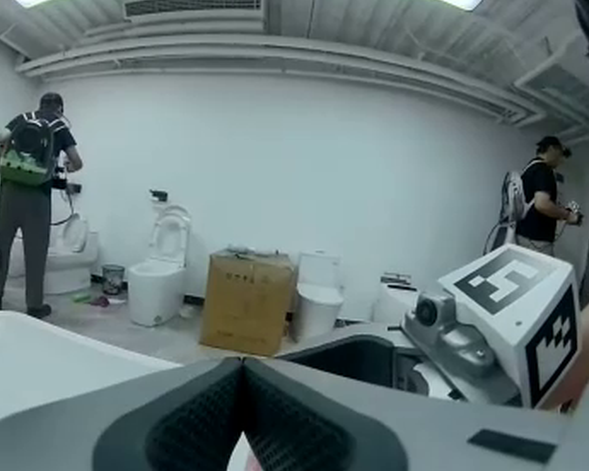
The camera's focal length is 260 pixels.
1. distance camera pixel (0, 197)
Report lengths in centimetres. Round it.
103 centimetres
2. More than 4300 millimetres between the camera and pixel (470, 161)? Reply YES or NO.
NO
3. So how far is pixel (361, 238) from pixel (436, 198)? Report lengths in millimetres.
948 millimetres
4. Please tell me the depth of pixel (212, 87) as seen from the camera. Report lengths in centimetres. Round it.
237 centimetres
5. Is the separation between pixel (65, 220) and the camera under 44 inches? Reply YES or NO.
NO
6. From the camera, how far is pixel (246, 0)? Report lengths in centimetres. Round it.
164 centimetres
